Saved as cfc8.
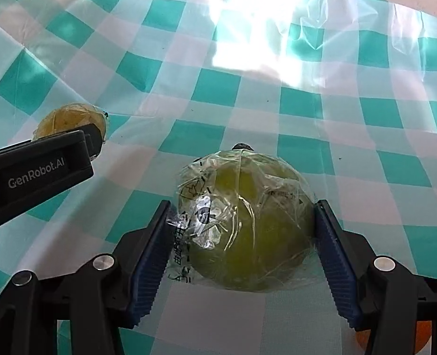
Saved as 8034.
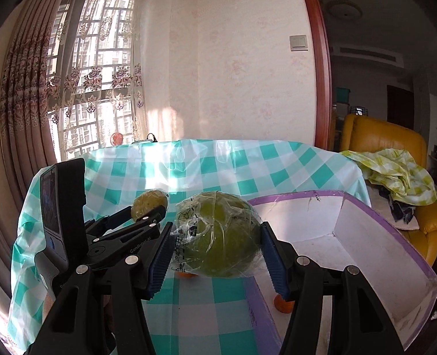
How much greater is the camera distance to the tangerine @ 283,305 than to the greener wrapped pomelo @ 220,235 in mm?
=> 99
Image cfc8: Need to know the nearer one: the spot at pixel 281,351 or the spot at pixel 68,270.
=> spot at pixel 281,351
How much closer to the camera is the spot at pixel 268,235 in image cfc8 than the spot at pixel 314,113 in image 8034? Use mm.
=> 593
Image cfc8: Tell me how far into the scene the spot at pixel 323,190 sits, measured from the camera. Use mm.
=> 244
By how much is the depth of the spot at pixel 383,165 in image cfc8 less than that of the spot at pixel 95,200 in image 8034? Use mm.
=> 184
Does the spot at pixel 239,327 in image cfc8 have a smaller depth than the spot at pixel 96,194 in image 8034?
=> yes
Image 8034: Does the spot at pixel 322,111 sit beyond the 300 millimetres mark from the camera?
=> yes
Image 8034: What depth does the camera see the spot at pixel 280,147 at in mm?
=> 618
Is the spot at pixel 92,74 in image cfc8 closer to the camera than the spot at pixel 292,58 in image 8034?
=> yes
